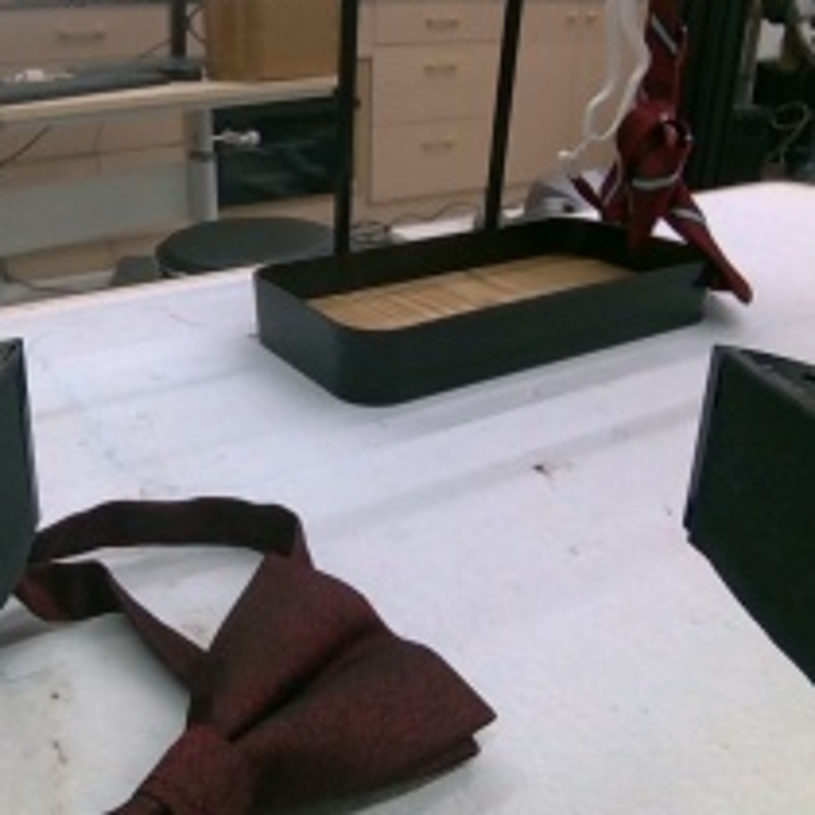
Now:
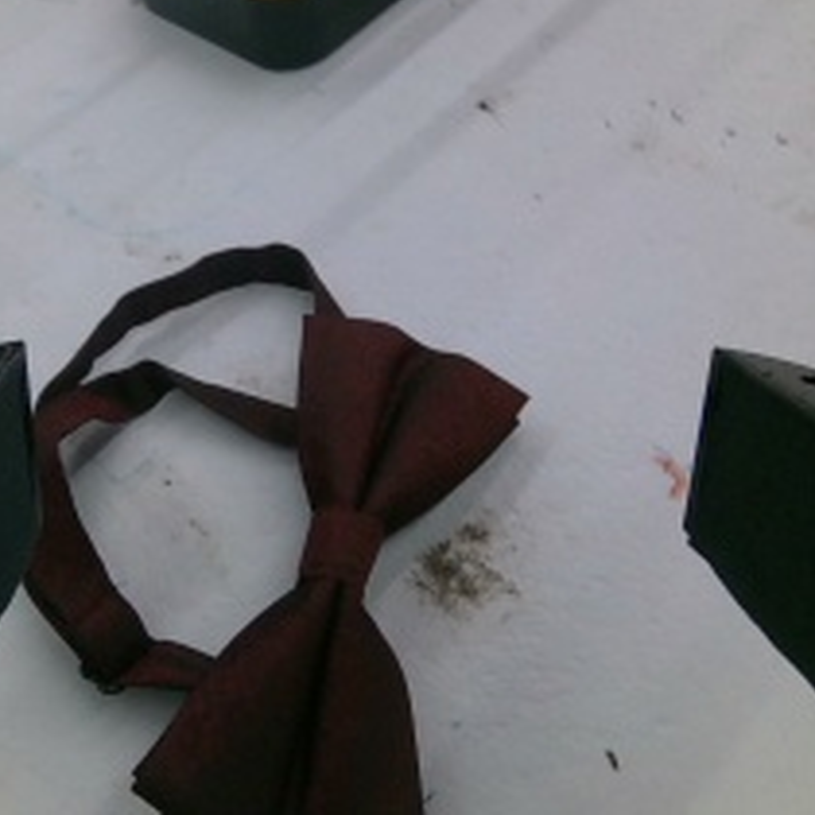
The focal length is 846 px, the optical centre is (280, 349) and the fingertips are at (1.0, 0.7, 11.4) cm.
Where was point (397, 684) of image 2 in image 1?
out of view
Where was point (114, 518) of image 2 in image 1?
out of view
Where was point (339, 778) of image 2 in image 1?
out of view
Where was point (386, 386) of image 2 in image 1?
[326, 648]
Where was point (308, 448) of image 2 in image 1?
[207, 669]
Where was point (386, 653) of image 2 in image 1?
out of view
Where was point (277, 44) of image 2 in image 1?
[354, 379]
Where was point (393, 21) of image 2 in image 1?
[474, 394]
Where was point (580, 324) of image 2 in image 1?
[587, 674]
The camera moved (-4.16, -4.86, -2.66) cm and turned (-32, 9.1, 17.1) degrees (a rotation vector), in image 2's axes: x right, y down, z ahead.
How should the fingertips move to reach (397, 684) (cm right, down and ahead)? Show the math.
In image 1: out of view, so can't triangulate
Estimated depth ≈ 16.7 cm
Right of the camera = (x - centre x) × depth / focal length = (397 - 280) × 16.7 / 846 = 2.3 cm
Down from the camera = (y - centre y) × depth / focal length = (684 - 349) × 16.7 / 846 = 6.6 cm
Offset = (right, down, depth) - fingertips = (2.3, 6.6, 16.7) - (1.0, 0.7, 11.4) = (1.3, 5.9, 5.3) cm
If I closed now, would that point be between the fingertips? no
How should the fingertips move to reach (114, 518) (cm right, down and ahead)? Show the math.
In image 1: out of view, so can't triangulate
Estimated depth ≈ 21.5 cm
Right of the camera = (x - centre x) × depth / focal length = (114 - 280) × 21.5 / 846 = -4.2 cm
Down from the camera = (y - centre y) × depth / focal length = (518 - 349) × 21.5 / 846 = 4.3 cm
Offset = (right, down, depth) - fingertips = (-4.2, 4.3, 21.5) - (1.0, 0.7, 11.4) = (-5.2, 3.6, 10.1) cm
If I closed now, would that point be between the fingertips? no
